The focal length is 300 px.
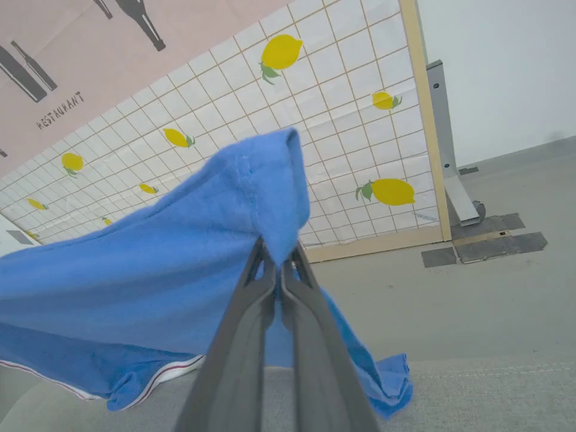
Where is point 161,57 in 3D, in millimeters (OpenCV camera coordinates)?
(-232, -292, 521)

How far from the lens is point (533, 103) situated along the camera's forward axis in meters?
0.693

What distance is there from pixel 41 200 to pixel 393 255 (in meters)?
1.044

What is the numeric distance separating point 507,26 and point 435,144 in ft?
0.924

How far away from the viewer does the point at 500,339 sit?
55.7 cm

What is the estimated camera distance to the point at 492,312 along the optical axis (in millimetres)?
598

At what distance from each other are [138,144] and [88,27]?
242 mm

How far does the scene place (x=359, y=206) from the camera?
2.368 ft

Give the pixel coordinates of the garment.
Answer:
(123, 269)

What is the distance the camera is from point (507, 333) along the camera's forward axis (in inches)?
22.07

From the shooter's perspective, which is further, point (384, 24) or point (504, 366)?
point (384, 24)

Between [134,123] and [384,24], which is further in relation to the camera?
[134,123]

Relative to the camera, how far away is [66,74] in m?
0.552

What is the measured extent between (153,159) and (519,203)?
0.888m

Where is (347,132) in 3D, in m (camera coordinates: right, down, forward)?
(0.116, -0.165, 0.593)

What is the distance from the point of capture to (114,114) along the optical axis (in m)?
0.609

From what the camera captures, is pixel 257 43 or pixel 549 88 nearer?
pixel 257 43

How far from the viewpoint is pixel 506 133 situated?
0.749m
